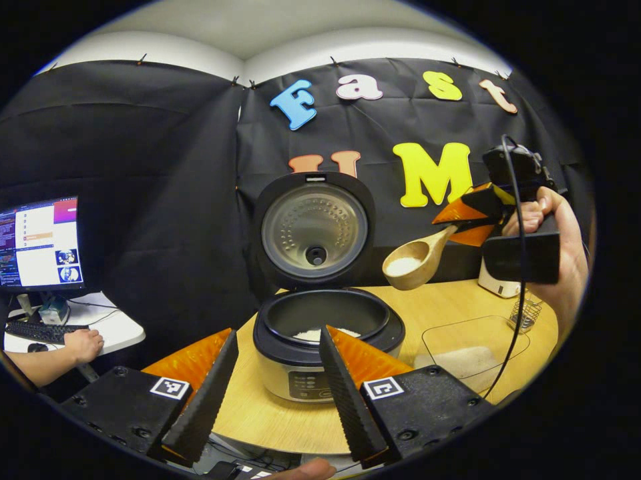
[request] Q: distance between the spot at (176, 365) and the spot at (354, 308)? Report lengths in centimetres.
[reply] Around 34.6 centimetres
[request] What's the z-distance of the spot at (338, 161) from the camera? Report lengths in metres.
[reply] Around 0.801 metres
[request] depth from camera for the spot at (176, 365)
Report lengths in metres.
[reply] Around 0.072 metres
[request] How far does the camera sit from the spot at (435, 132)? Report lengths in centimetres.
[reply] Around 63.0 centimetres
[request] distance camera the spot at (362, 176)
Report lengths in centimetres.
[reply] Around 77.4 centimetres
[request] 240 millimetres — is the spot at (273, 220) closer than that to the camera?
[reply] No
